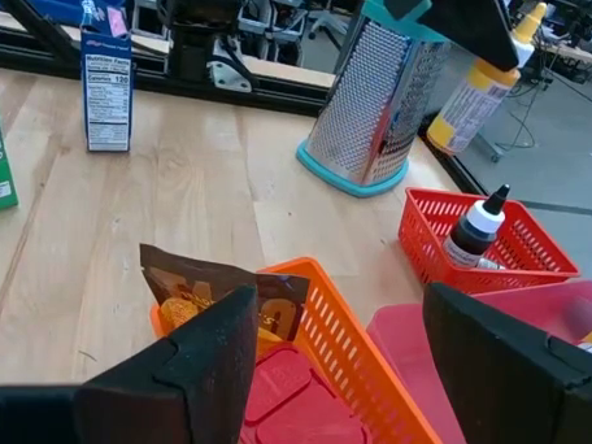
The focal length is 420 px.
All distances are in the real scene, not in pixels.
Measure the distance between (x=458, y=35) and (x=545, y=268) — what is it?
250mm

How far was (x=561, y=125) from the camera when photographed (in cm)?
387.2

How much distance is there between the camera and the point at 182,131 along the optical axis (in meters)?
0.495

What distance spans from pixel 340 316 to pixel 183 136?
312mm

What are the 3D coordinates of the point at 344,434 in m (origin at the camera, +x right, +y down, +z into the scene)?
(0.022, 0.095, 0.186)

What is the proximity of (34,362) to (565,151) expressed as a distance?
3.947 metres

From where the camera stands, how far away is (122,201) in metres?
0.380

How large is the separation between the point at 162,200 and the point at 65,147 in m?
0.117

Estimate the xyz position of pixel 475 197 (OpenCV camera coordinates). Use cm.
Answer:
(19.3, -2.6, 45.0)

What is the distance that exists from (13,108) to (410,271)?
17.43 inches

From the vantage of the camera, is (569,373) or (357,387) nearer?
(569,373)

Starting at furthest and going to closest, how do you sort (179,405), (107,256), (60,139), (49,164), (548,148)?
(548,148)
(60,139)
(49,164)
(107,256)
(179,405)

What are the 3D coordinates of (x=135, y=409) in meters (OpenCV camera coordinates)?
(-0.017, 0.020, 0.045)

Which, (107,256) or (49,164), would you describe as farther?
(49,164)

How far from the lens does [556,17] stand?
8.715 feet

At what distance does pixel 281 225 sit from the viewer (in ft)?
1.364

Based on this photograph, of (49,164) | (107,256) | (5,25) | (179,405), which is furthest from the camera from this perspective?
(5,25)

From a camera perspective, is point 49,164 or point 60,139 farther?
point 60,139

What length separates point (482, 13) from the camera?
0.938ft

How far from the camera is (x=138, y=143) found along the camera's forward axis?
0.453 metres

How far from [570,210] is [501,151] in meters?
0.607

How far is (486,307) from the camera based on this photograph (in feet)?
0.292

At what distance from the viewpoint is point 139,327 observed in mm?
291
